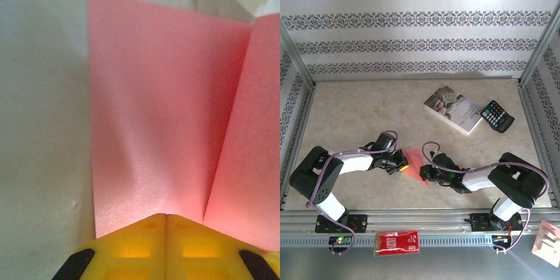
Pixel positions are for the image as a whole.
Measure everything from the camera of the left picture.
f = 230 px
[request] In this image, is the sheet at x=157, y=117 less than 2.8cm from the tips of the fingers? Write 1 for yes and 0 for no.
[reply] 0
